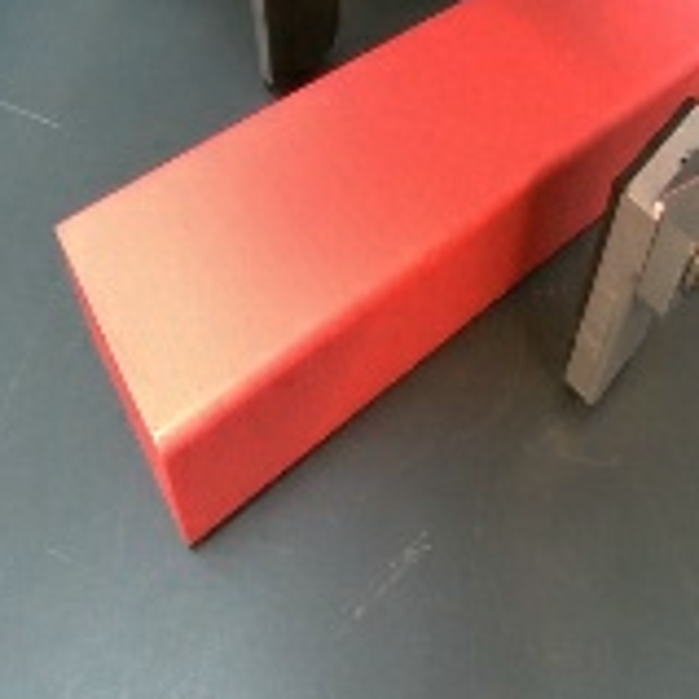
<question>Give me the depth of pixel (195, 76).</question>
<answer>approx. 17.1 centimetres</answer>
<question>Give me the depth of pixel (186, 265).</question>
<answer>approx. 11.0 centimetres</answer>
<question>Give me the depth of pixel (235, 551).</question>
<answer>approx. 11.7 centimetres</answer>
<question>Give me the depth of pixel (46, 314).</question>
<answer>approx. 13.8 centimetres</answer>
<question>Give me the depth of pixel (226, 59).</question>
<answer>approx. 17.4 centimetres</answer>
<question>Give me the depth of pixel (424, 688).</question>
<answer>approx. 10.7 centimetres</answer>
